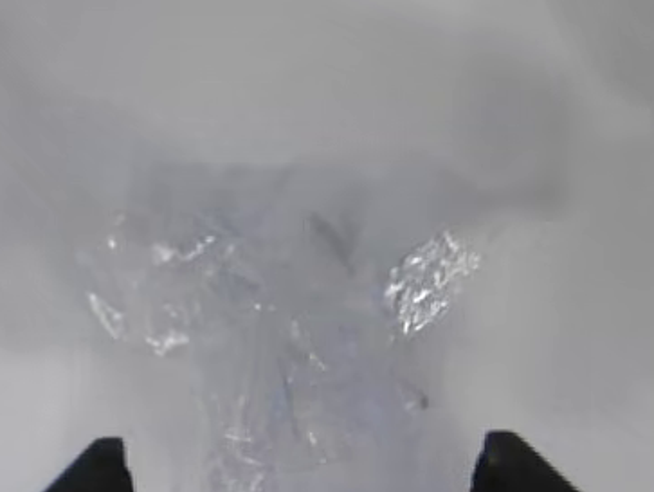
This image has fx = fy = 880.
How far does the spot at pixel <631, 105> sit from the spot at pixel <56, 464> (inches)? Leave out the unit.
5.8
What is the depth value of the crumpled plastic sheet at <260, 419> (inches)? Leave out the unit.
7.5
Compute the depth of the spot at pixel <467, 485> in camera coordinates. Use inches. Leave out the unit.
7.7
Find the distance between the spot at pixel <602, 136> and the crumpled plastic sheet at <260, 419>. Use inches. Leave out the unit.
3.9
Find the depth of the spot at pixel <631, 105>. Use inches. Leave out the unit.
7.9
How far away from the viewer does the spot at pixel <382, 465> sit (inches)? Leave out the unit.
7.6
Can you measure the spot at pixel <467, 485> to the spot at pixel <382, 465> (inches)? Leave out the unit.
0.8
